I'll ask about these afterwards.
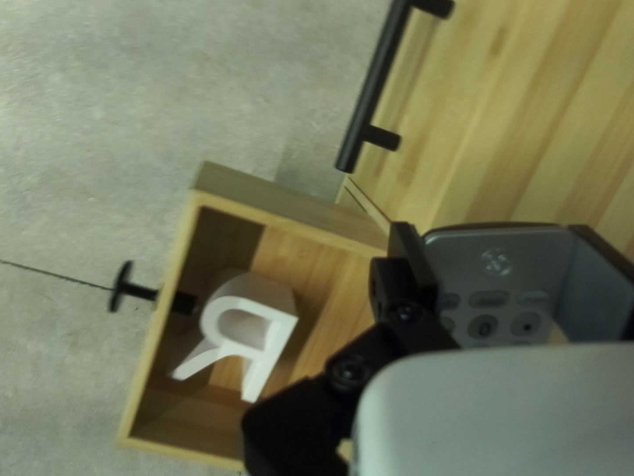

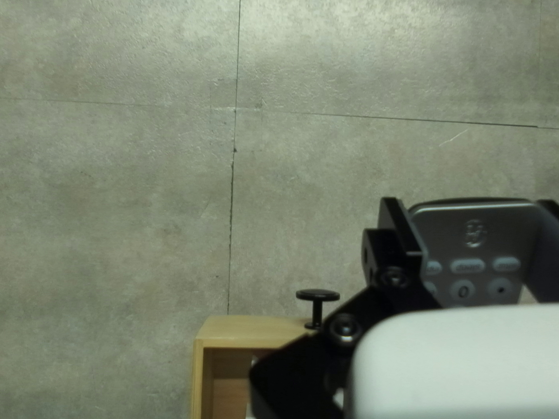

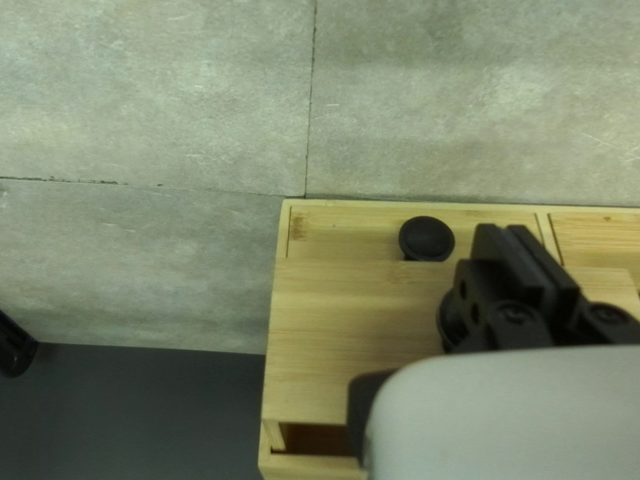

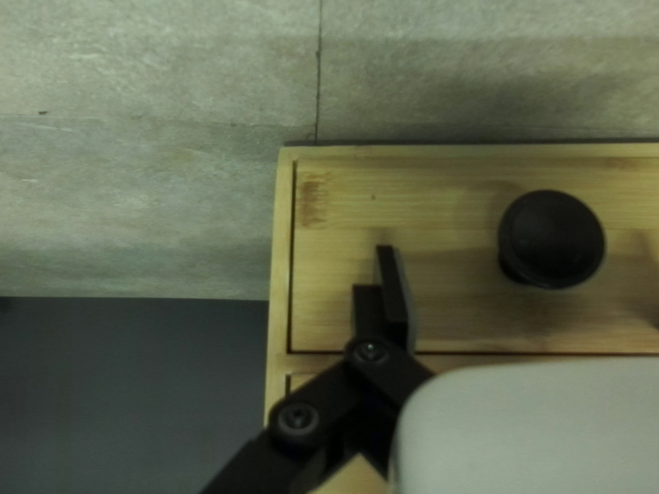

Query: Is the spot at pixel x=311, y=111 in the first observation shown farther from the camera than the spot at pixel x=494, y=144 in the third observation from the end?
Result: No.
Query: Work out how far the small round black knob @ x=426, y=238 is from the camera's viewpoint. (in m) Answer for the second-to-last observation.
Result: 0.272
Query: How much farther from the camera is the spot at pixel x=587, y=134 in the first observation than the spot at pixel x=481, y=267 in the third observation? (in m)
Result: 0.094
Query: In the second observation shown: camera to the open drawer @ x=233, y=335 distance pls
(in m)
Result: 0.261
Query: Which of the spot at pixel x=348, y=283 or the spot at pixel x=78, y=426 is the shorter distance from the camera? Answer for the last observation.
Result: spot at pixel x=348, y=283
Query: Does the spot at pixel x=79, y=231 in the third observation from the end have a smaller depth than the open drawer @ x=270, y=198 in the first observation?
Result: No.
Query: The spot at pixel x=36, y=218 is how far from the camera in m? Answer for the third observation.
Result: 0.346
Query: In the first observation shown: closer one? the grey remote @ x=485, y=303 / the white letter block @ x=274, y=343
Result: grey remote
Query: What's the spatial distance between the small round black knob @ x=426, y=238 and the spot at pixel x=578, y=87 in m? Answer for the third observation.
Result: 0.105
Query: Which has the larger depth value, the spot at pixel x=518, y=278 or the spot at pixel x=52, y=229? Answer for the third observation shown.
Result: spot at pixel x=52, y=229
